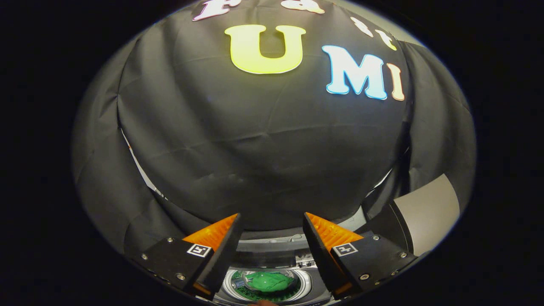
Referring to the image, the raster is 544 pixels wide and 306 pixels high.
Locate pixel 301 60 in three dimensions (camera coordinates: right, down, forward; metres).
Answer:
(0.103, -0.443, 0.408)

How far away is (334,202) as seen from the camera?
88.3cm

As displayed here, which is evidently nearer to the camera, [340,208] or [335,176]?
[335,176]

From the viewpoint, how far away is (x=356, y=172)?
75.0 cm

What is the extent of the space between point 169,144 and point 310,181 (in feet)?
2.297

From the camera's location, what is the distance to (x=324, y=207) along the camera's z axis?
0.893 m

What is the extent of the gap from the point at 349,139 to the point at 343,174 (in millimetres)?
246

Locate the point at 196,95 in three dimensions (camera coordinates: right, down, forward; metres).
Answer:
(-0.276, -0.253, 0.381)

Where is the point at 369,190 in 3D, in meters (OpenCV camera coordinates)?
(0.733, 0.281, 0.878)

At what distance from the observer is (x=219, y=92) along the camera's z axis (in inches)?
16.14

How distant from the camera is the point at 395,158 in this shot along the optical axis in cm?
74.0

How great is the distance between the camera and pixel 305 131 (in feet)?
1.890

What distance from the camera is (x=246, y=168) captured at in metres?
0.611

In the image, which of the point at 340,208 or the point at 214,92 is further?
the point at 340,208

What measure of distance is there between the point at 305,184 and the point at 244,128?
1.535ft

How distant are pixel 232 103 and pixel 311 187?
2.055 feet

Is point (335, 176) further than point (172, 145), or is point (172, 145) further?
point (335, 176)

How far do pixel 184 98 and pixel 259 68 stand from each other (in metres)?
0.294

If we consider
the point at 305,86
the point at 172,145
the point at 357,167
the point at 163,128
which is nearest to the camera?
the point at 163,128

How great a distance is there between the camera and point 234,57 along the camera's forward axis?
351 millimetres

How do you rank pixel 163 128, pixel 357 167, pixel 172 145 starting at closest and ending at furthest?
pixel 163 128 < pixel 172 145 < pixel 357 167

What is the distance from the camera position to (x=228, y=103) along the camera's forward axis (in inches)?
17.47

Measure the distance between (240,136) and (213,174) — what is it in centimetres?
23.0
